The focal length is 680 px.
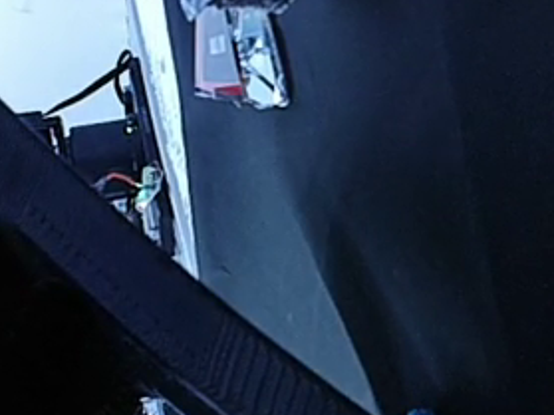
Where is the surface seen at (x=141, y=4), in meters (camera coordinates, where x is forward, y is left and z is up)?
(0.481, 0.101, 0.149)

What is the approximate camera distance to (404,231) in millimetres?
96

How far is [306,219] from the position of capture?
14.4 centimetres

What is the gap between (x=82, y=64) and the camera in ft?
2.424

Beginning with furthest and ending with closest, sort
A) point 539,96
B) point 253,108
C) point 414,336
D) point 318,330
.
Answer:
point 253,108
point 318,330
point 414,336
point 539,96

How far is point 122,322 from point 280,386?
1.9 centimetres

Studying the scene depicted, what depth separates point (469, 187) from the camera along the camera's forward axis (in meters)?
0.076

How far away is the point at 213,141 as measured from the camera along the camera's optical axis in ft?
0.750

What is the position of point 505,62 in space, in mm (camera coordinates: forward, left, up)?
(65, -23, 15)

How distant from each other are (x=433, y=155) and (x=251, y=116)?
0.098 m

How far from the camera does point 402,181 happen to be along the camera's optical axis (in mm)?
94

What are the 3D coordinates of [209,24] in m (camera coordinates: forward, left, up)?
(0.178, 0.019, 0.049)

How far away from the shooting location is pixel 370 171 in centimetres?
10.5

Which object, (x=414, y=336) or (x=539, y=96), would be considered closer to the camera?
(x=539, y=96)

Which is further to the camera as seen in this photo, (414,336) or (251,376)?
(414,336)

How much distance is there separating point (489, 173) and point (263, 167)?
106 mm

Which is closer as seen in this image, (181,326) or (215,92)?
(181,326)

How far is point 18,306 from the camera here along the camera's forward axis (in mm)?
81

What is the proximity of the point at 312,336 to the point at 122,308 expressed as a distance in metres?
0.088

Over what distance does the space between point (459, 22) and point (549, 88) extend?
0.017 meters

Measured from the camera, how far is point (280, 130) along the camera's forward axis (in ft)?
0.502

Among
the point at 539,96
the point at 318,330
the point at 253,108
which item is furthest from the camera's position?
the point at 253,108

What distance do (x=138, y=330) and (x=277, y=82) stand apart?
85 mm
